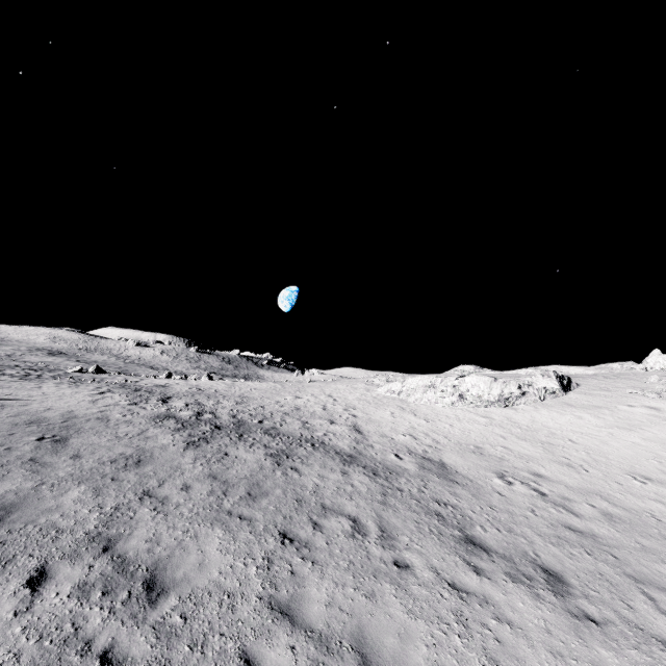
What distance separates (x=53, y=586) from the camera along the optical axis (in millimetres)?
5816

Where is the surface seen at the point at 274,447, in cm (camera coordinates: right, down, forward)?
(-264, 516, 1493)

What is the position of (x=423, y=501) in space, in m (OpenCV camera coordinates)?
(3.09, 5.78, 11.45)

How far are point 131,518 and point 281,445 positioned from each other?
25.6 feet

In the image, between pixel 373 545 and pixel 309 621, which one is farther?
pixel 373 545

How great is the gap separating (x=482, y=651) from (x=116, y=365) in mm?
87058

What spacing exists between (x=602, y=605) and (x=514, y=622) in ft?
8.49

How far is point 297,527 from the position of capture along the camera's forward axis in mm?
8891

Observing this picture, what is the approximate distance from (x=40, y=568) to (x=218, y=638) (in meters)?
3.65

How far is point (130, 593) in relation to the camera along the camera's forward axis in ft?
19.5

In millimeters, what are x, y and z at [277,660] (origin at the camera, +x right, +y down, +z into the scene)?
(-877, 5156, 5246)

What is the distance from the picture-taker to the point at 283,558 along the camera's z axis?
7535 mm

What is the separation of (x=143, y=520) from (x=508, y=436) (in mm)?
18944

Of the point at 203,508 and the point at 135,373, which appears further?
the point at 135,373

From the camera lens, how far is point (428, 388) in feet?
91.4

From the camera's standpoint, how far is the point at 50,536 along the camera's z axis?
6.99 meters

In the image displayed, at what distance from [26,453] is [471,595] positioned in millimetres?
13322

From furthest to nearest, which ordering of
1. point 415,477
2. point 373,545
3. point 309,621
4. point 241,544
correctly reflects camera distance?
point 415,477, point 373,545, point 241,544, point 309,621

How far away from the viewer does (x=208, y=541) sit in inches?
302

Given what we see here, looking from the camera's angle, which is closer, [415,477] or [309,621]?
[309,621]

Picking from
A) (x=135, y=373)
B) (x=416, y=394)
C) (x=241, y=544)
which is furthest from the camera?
(x=135, y=373)

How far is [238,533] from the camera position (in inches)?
321

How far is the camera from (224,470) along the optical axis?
11.6m
